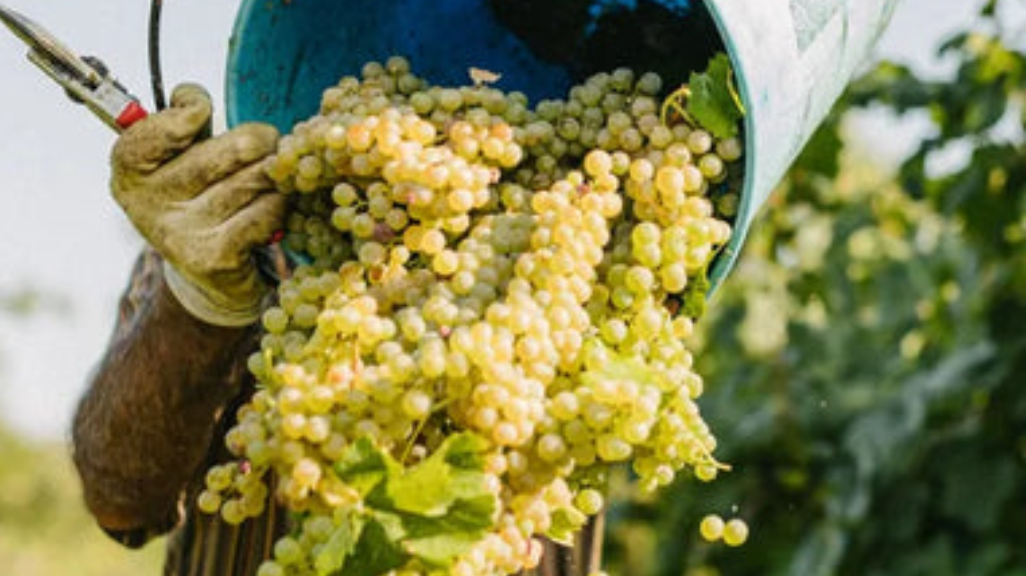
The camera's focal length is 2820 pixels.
Report the depth value at the pruning shears at pixel (111, 106). Measure in feet. 4.6 ft or so.
Estimate how far from the lens the beige work glove at pixel (200, 203) is. Measure in feet. I'd say 4.6 ft.
Is the spot at pixel (434, 154) at less than 10 ft from the camera? yes
does the spot at pixel (127, 515) exceed 3 ft in distance from the camera yes
I'd like the distance from the camera to the spot at pixel (300, 410). Measure in feet. 4.0 ft from the camera.
What is the direct line distance between the spot at pixel (300, 410) and the pruning shears at pixel (111, 106), in feet? Around 0.9 ft.
Say the depth of the spot at pixel (639, 351). Measure in feet. 4.3 ft or so.
